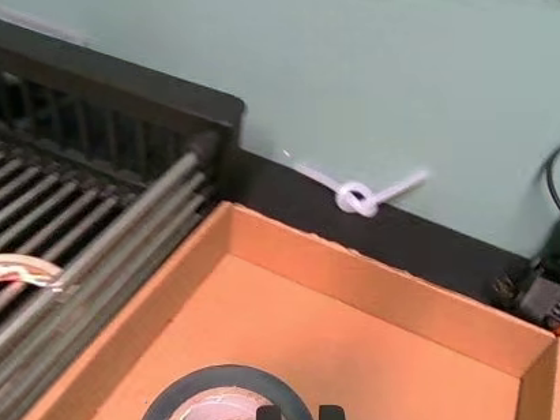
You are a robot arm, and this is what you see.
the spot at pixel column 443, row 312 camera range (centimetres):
28.8
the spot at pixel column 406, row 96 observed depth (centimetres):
34.8
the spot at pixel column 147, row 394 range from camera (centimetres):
25.9
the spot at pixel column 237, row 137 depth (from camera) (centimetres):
31.3
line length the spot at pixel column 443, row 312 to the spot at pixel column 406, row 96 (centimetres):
14.2
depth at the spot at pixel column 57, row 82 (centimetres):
33.6
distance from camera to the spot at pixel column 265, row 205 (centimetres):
38.5
